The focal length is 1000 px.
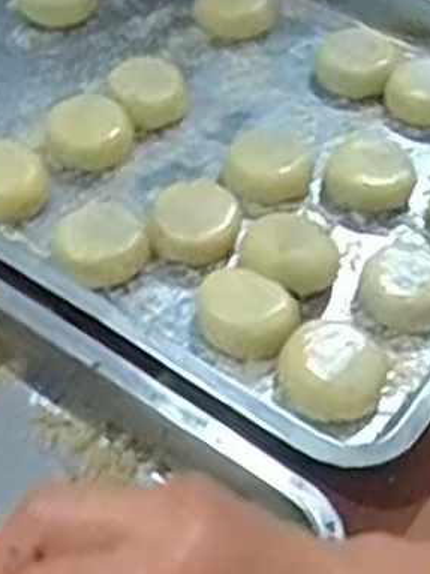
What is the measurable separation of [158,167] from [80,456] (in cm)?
23.8

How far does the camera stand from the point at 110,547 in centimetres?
28.9

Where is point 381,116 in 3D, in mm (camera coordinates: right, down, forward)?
(117, -120, 712)

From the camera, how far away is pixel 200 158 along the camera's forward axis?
0.681 m

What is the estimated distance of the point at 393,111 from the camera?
2.390 feet

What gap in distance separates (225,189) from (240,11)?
19.9 cm

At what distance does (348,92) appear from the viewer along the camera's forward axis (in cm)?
72.9

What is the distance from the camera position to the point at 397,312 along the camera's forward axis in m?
0.581

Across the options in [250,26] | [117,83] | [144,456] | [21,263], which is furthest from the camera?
[250,26]

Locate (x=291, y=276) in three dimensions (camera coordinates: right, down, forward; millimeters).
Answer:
(44, -6, 579)

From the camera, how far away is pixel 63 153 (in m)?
0.659

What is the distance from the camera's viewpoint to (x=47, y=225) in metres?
0.630

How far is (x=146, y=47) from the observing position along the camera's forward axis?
29.90 inches

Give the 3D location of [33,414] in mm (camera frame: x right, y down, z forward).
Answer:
(-94, 66, 510)

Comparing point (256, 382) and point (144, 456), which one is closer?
point (144, 456)

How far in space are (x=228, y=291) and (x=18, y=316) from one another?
0.116m

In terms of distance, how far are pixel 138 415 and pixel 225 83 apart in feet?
1.093

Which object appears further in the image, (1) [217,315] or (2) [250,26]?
(2) [250,26]

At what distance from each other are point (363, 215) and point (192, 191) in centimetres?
11.2

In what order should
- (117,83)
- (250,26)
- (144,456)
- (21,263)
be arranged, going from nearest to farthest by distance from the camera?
(144,456), (21,263), (117,83), (250,26)

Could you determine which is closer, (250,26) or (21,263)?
(21,263)

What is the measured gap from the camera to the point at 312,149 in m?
0.682

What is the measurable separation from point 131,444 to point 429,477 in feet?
0.515
